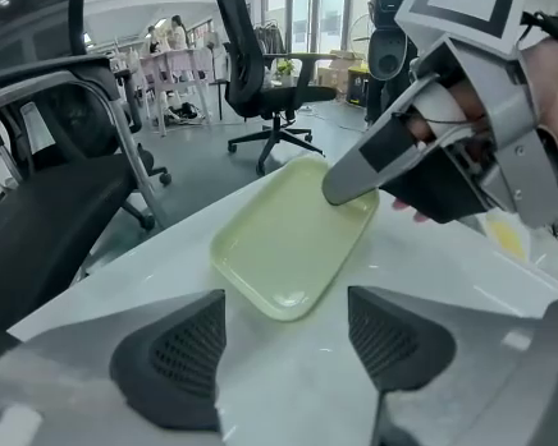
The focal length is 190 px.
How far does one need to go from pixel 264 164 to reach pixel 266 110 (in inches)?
11.37

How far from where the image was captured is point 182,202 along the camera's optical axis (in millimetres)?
882

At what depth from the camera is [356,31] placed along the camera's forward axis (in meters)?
2.148

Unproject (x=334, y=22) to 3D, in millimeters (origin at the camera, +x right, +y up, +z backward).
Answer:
(1040, 3630, -2308)

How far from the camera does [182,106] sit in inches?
71.31

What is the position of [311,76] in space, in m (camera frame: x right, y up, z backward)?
(0.153, 0.673, -0.722)

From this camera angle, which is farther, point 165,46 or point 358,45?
point 358,45

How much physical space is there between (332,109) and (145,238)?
2.357m

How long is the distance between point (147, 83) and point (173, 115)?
0.523 meters

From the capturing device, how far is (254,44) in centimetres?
60.4

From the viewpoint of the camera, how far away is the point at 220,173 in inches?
41.68

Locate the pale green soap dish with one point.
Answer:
[289,240]

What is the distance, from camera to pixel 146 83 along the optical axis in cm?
115.4

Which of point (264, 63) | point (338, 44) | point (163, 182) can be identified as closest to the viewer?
point (264, 63)

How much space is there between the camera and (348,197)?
0.126 meters

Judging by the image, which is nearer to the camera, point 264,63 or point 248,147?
point 264,63

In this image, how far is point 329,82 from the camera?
253.8 centimetres

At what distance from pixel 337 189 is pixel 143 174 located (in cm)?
36.4
